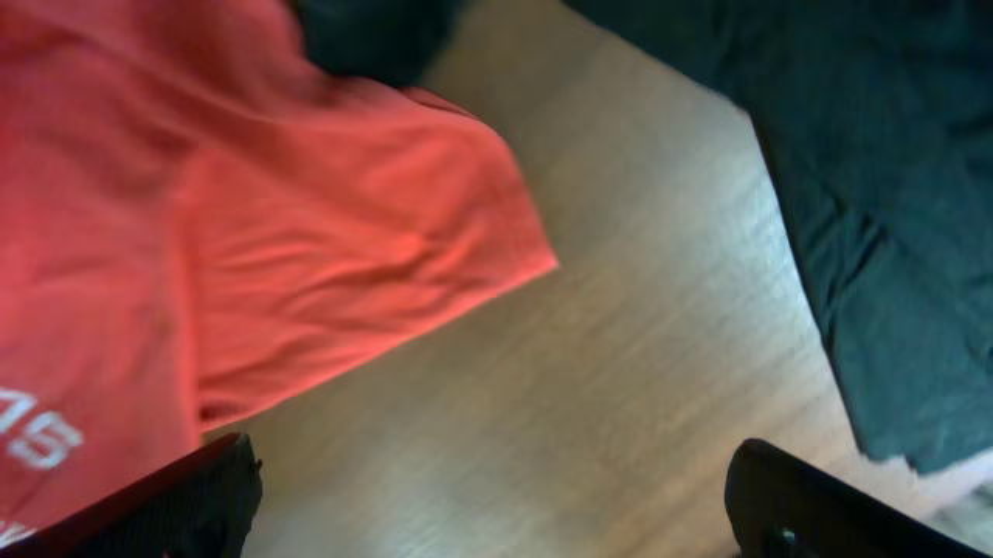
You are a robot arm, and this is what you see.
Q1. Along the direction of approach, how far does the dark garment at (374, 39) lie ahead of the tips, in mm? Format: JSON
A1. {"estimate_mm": 175}

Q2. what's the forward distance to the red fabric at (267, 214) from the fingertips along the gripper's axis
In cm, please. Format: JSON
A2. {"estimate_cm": 17.7}

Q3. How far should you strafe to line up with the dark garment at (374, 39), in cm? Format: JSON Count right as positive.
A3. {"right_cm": -5.4}

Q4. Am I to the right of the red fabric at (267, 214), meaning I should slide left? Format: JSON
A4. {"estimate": true}

